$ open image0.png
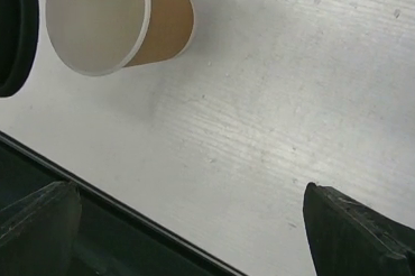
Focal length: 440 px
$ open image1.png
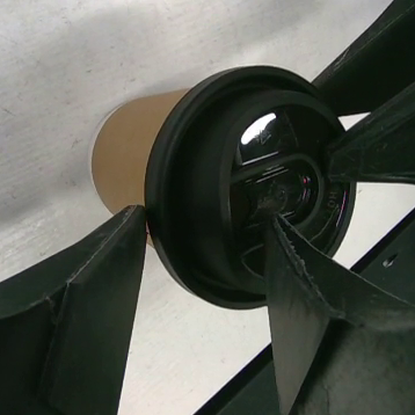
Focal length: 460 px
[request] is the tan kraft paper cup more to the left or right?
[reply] Left.
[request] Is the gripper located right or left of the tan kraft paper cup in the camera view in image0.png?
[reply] Right.
